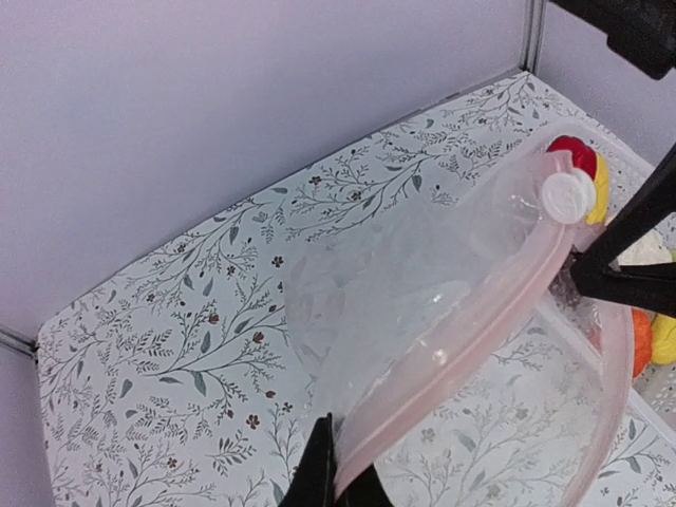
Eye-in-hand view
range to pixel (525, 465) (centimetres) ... 29.2
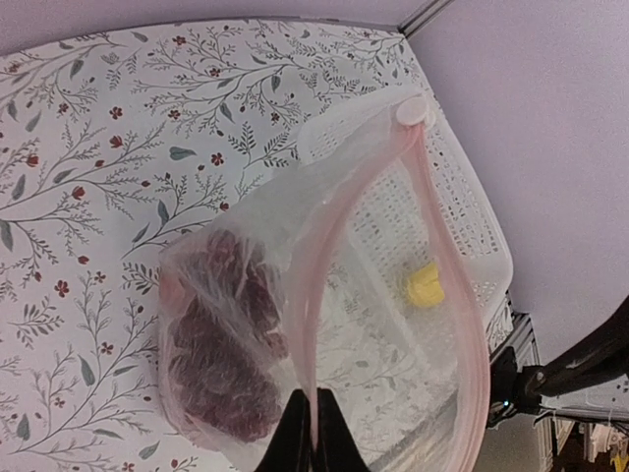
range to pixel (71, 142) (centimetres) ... 31.0
